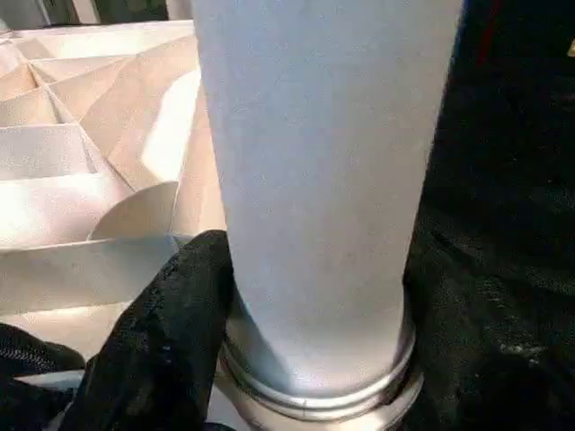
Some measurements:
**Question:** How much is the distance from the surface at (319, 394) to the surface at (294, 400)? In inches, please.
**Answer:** 0.2 inches

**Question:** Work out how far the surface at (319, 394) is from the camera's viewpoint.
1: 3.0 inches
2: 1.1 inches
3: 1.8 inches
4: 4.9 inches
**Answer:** 1

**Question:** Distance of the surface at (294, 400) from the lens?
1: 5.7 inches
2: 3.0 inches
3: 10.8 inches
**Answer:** 2

